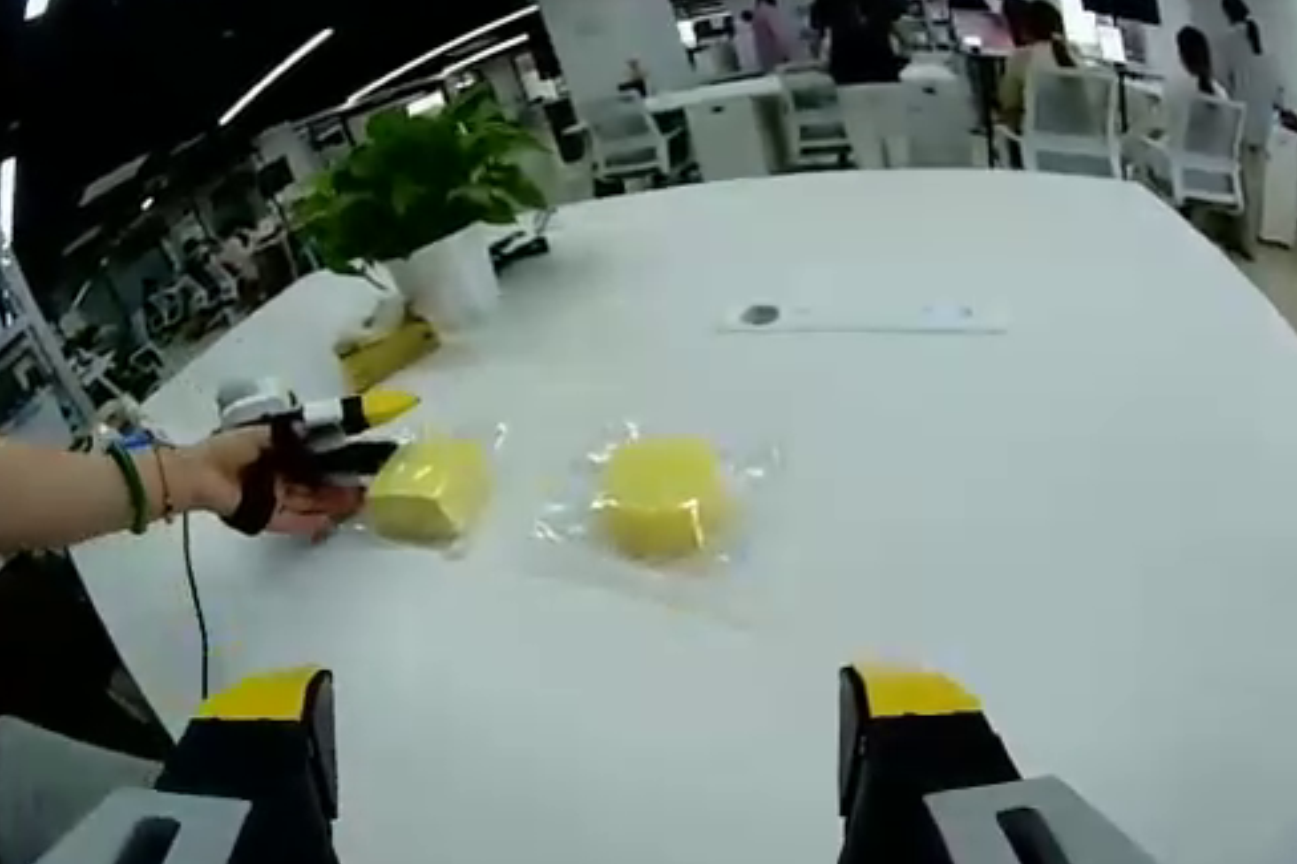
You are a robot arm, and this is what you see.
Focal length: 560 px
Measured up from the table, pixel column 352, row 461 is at 4.7 cm.
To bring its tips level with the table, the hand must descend 15.2 cm.
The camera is 27.0 cm above the table.
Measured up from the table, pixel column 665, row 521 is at 2.8 cm.
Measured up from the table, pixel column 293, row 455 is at 8.1 cm.
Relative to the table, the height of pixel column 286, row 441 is 9.4 cm.
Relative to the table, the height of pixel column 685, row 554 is 0.0 cm.
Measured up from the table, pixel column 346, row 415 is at 8.7 cm.
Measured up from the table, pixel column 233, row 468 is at 10.6 cm.
